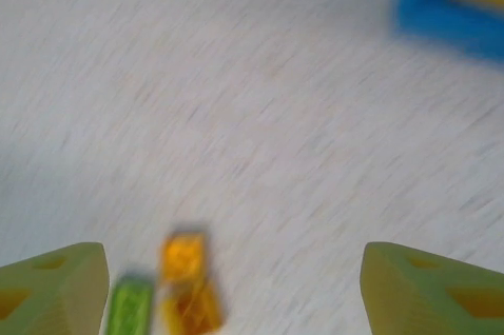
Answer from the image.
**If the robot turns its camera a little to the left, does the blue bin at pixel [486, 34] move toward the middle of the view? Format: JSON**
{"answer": "no"}

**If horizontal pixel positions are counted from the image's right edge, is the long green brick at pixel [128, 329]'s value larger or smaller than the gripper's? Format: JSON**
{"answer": "larger"}

